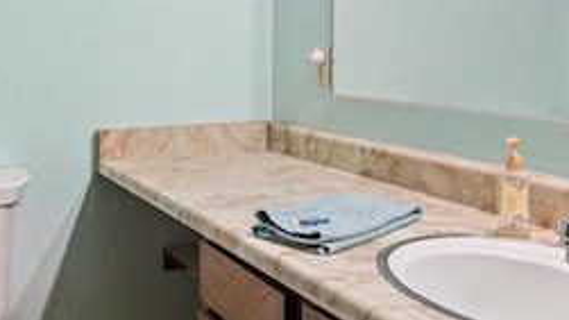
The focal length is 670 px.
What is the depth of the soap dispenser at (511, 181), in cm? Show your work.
Edges: (513, 136), (513, 237)
Real size ~ 18.8 cm
Size in the image = 237 - 136 = 101 px
Distance = focal length * real size / size in the image = 670 * 18.8 / 101 = 124.7 cm
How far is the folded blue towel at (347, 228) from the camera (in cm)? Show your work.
Edges: (255, 236), (419, 204)
Real size ~ 29.5 cm
Size in the image = sqrt((419 - 255)**2 + (236 - 204)**2) = 167 px
Distance = focal length * real size / size in the image = 670 * 29.5 / 167 = 118.4 cm
